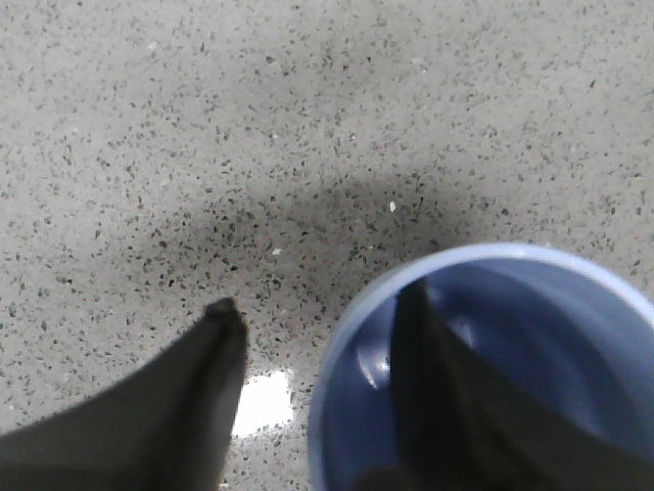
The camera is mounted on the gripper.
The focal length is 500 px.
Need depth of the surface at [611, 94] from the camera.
21.0 centimetres
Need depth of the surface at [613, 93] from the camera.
21.0 centimetres
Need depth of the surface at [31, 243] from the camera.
20.7 centimetres
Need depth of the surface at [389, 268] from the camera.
20.5 centimetres
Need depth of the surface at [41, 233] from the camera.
20.8 centimetres
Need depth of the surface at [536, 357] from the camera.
16.6 centimetres
